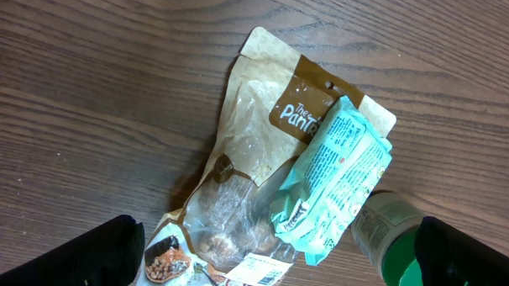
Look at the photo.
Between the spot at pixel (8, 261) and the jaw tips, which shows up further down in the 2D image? In the 2D image, the spot at pixel (8, 261) appears further down.
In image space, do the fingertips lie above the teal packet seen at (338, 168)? No.
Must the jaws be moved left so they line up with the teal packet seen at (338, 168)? No.
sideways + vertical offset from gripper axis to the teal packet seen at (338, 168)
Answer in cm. You'd move 5.5 cm to the right and 4.6 cm down.
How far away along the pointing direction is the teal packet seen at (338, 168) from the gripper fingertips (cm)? About 11.1 cm, forward only.
